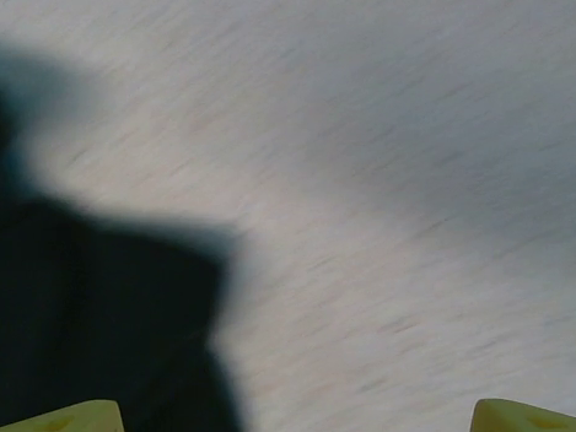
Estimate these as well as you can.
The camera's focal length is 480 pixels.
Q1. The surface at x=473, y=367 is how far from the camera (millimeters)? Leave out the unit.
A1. 242

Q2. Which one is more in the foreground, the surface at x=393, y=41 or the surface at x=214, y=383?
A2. surface at x=214, y=383

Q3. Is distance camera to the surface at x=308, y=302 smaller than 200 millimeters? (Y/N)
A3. N

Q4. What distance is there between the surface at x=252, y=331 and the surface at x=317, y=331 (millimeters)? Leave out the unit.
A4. 34

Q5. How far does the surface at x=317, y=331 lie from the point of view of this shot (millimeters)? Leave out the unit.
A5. 249

